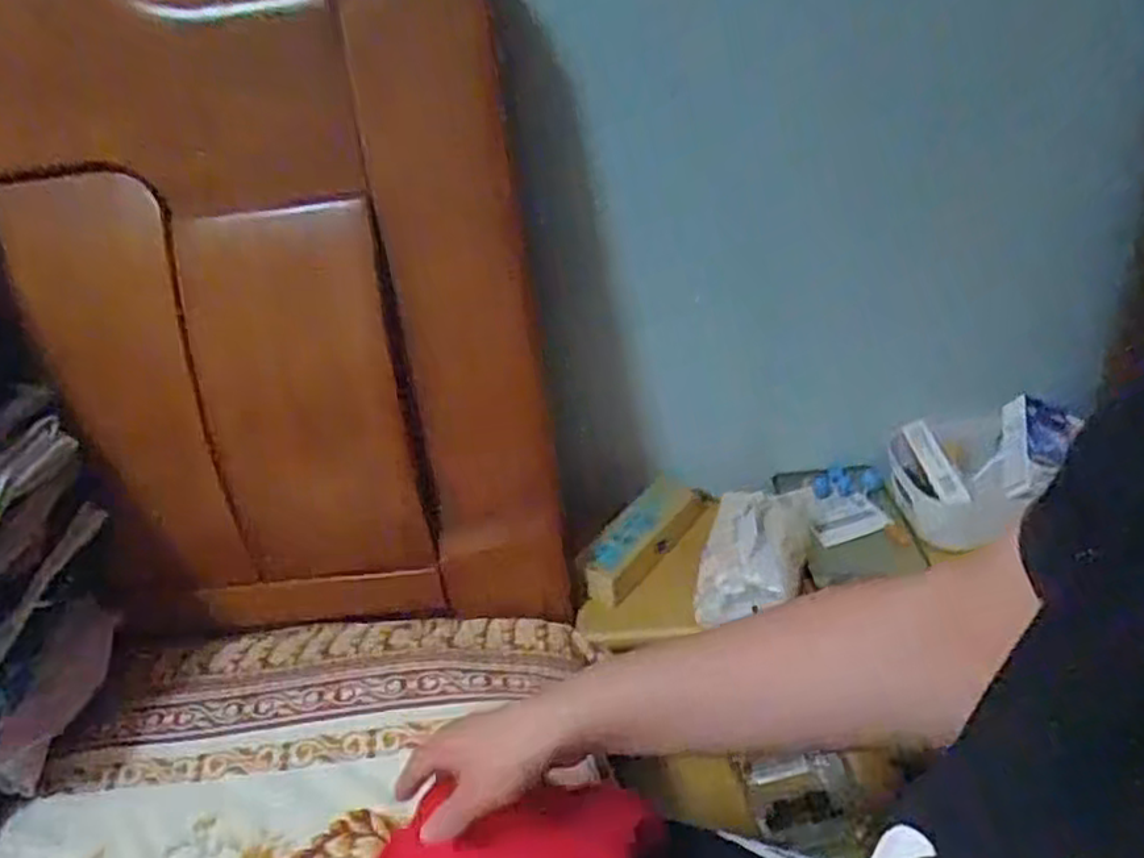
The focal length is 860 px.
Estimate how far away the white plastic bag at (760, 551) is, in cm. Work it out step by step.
Edges: (736, 491), (736, 619)
Real size ≈ 12.3 cm
Size in the image = 619 - 491 = 128 px
Distance = focal length * real size / size in the image = 860 * 12.3 / 128 = 82.6 cm
